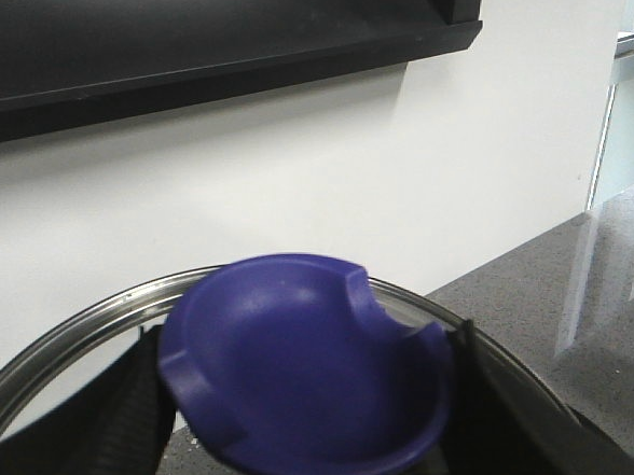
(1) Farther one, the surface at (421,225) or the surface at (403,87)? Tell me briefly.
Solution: My answer is the surface at (421,225).
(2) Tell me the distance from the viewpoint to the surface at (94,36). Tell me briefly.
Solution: Roughly 0.285 meters from the viewpoint.
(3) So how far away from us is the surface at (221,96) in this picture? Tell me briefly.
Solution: Around 0.334 meters.
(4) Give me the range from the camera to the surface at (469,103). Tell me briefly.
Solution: About 0.563 meters.
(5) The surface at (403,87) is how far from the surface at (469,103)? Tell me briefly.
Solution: Just about 0.098 meters.
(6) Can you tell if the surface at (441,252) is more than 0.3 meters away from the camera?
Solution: Yes.
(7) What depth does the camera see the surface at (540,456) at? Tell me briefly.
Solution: Approximately 0.070 meters.
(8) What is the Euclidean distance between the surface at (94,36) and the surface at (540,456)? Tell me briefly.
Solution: Approximately 0.296 meters.
